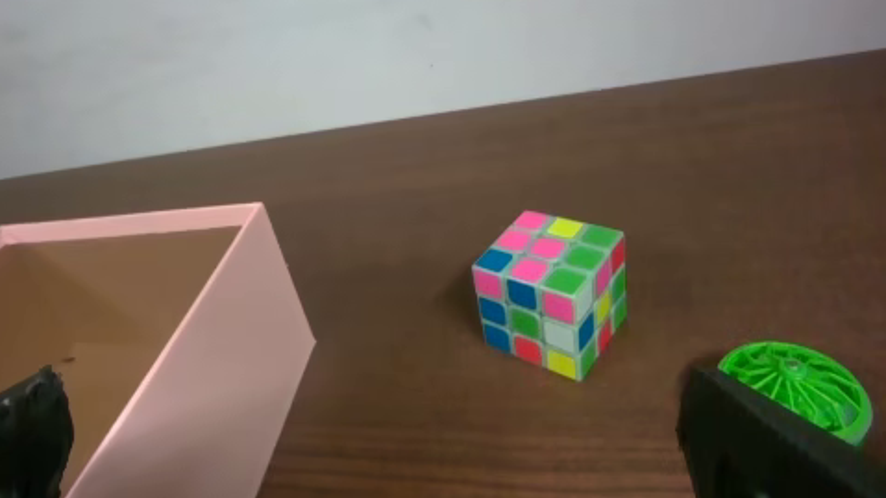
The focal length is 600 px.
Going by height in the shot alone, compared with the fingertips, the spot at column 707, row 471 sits lower.
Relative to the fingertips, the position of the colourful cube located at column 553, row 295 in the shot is higher.
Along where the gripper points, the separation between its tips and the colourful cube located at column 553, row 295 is 0.159 m.
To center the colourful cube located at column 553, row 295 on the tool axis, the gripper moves 0.089 m right and 0.090 m down.
